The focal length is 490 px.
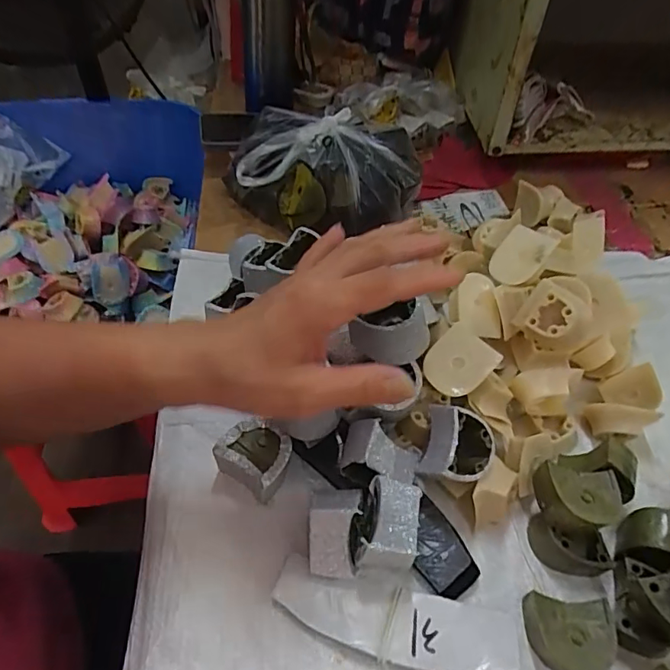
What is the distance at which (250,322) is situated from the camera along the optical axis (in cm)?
24.6

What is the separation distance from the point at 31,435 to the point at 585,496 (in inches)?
13.61

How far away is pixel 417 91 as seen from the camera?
2.117 feet

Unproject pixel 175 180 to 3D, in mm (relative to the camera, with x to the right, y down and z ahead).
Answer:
(-282, -273, 863)

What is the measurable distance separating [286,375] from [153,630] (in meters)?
0.188

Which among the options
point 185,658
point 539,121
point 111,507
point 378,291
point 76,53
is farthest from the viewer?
point 111,507

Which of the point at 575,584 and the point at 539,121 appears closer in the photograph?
the point at 575,584

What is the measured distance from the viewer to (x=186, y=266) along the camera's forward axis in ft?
1.677

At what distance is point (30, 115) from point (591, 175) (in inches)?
35.01

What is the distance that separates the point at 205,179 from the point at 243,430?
0.369 metres

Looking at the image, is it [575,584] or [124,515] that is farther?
[124,515]

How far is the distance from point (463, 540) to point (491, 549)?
0.78 inches

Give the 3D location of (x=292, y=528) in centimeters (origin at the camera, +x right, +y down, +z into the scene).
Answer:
(-2.9, 13.3, 33.5)

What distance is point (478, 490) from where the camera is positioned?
322 mm

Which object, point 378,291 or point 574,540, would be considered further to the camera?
point 574,540

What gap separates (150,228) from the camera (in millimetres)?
683

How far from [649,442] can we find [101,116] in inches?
36.31

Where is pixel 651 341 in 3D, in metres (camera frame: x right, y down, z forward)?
(0.285, 0.006, 0.440)

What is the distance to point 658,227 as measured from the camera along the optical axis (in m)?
0.561

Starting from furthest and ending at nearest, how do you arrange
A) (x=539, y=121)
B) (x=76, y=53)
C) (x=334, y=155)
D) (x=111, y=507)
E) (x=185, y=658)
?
(x=111, y=507) → (x=76, y=53) → (x=539, y=121) → (x=334, y=155) → (x=185, y=658)

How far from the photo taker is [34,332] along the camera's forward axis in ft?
0.917

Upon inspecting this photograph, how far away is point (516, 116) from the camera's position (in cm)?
55.6

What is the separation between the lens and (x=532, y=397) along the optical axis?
362mm
